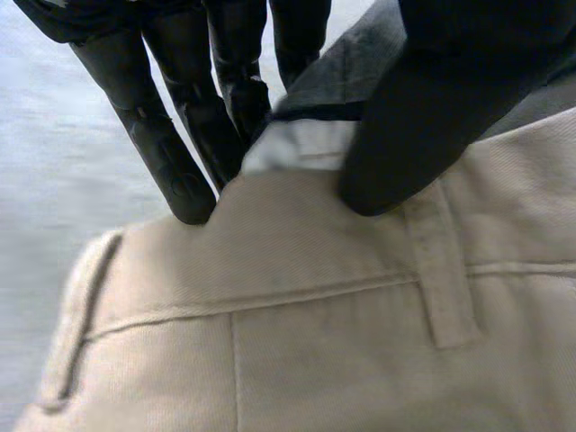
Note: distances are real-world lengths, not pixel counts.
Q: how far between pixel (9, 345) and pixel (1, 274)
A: around 11.4 centimetres
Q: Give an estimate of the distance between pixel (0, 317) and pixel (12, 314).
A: around 1.9 centimetres
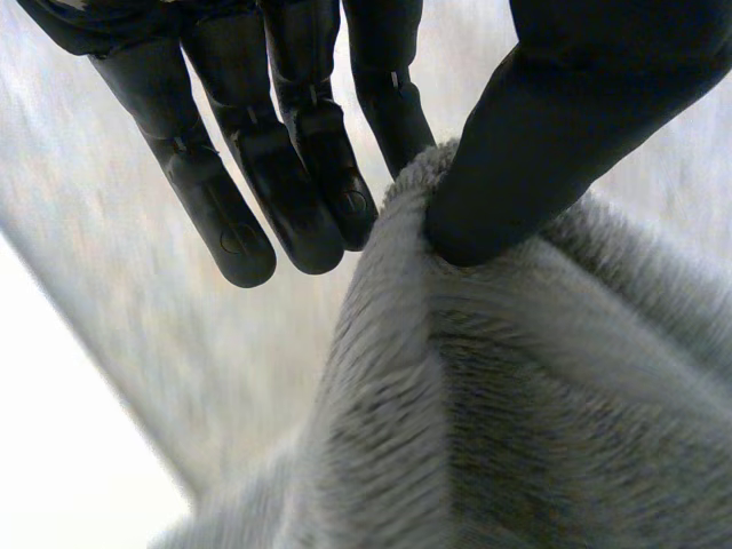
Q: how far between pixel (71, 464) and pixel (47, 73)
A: around 46.2 centimetres
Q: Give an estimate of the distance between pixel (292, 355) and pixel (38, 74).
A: around 46.6 centimetres
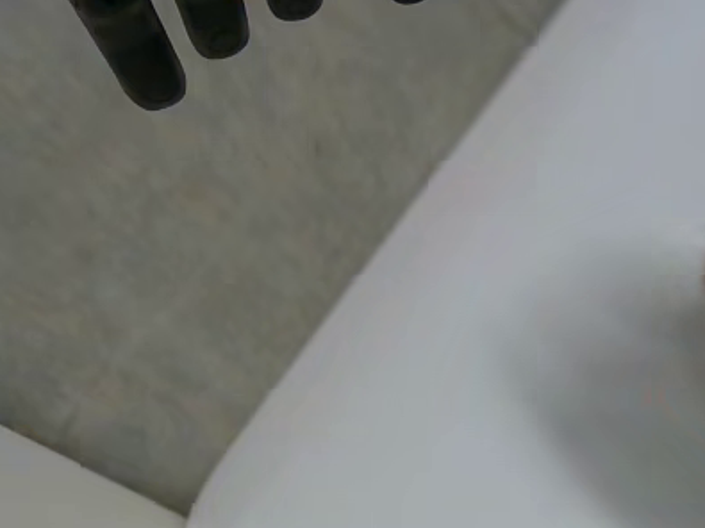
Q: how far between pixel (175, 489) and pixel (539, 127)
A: around 48.1 centimetres
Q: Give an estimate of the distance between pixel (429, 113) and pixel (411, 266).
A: around 17.0 centimetres
